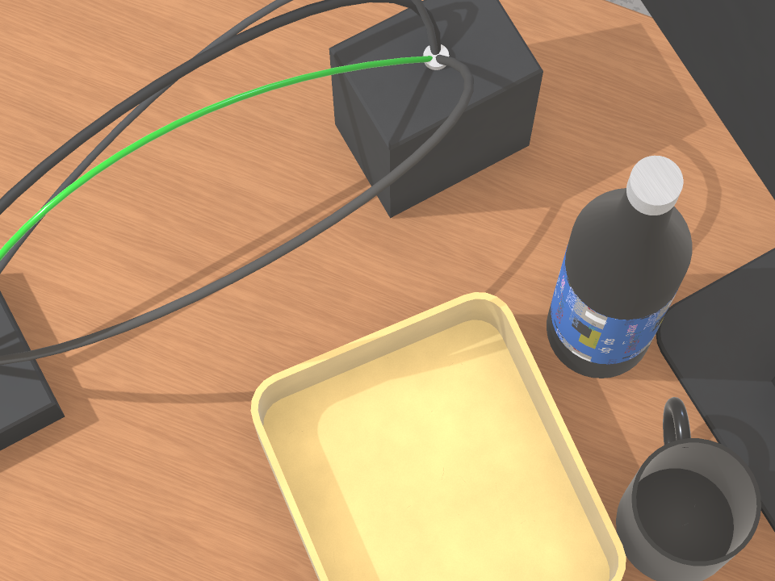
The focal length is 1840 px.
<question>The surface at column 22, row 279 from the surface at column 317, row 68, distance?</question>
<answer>0.27 metres or so.</answer>
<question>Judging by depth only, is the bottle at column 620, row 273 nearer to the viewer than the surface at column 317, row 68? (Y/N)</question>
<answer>Y</answer>
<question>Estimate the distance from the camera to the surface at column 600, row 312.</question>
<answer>About 1.17 metres from the camera.</answer>
